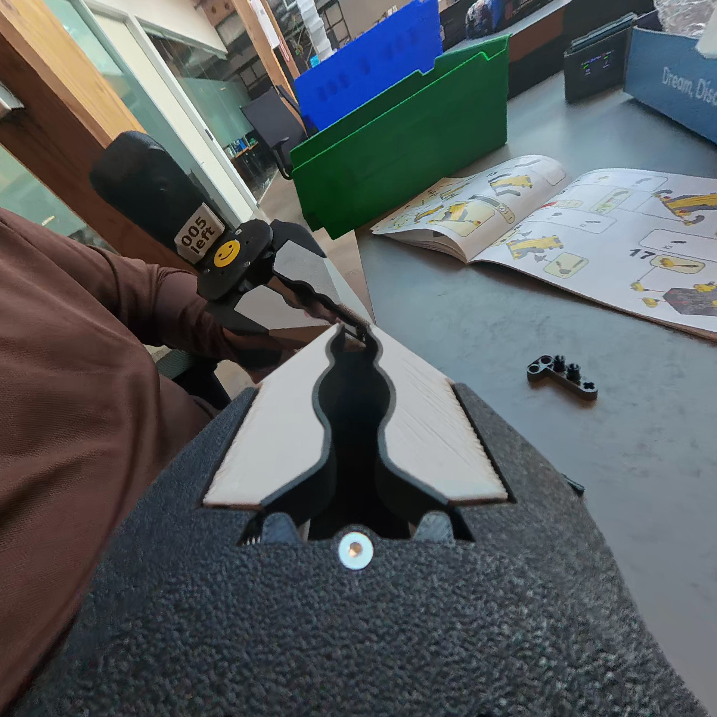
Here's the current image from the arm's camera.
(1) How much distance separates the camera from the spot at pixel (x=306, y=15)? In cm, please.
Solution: 292.8 cm.
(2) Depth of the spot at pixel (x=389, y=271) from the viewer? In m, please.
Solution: Roughly 0.315 m.
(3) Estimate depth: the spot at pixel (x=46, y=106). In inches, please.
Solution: The spot at pixel (x=46, y=106) sits about 20.4 in away.
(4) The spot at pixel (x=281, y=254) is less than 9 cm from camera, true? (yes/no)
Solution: No.
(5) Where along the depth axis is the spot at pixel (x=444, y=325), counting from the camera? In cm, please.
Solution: Roughly 22.6 cm.
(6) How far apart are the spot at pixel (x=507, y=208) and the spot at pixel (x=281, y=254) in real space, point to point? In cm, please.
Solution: About 20.1 cm, straight-line.
